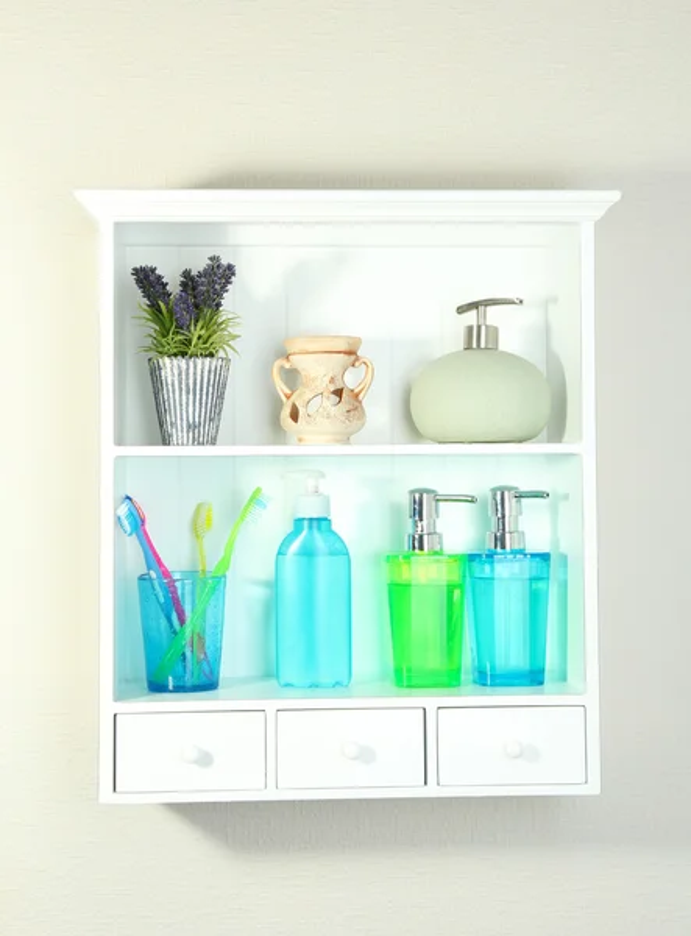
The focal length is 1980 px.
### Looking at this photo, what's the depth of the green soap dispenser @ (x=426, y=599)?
Approximately 174.8 cm

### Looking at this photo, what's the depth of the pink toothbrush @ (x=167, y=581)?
Approximately 173.5 cm

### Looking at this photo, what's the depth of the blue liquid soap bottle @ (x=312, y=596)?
Approximately 175.2 cm

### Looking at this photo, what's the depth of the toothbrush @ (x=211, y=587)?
Approximately 173.5 cm

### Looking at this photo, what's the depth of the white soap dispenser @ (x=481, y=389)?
Approximately 173.6 cm

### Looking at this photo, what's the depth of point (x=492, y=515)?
Approximately 177.2 cm

